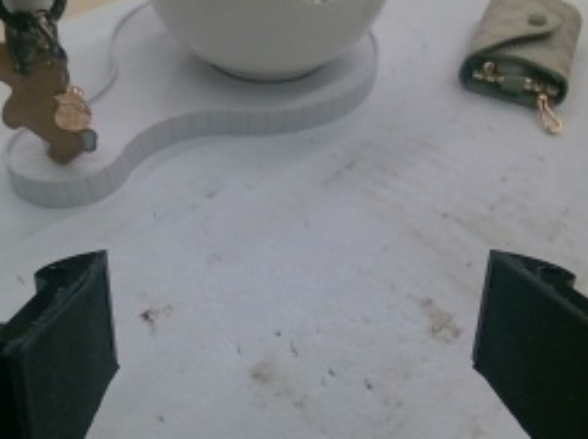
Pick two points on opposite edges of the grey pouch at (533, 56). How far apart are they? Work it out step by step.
Actual size ~ 5.8 cm
Edges: (478, 33), (571, 73)
Apparent size = sqrt((571 - 478)**2 + (73 - 33)**2) = 101 px
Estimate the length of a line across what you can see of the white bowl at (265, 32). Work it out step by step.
Actual size ~ 9.9 cm
Edges: (174, 35), (363, 35)
Apparent size = 363 - 174 = 189 px
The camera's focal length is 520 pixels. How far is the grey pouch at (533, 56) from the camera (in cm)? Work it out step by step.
Distance from the camera = focal length * actual size / apparent size = 520 * 5.8 / 101 = 29.9 cm
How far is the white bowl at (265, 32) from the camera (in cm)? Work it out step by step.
Distance from the camera = focal length * actual size / apparent size = 520 * 9.9 / 189 = 27.2 cm
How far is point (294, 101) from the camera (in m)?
0.28
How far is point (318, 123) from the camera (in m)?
0.29
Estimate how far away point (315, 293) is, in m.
0.22
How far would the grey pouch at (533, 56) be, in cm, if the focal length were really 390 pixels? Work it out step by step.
Distance from the camera = focal length * actual size / apparent size = 390 * 5.8 / 101 = 22.4 cm
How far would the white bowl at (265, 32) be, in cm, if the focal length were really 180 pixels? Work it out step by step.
Distance from the camera = focal length * actual size / apparent size = 180 * 9.9 / 189 = 9.4 cm
